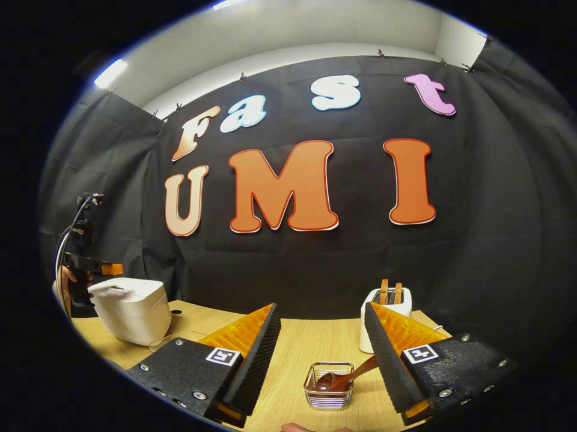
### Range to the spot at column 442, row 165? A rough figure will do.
0.45 m.

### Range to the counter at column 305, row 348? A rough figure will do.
0.40 m.

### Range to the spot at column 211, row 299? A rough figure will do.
0.71 m.

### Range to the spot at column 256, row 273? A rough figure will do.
0.62 m.

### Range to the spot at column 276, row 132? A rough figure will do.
0.61 m.

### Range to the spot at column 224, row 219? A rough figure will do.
0.64 m.

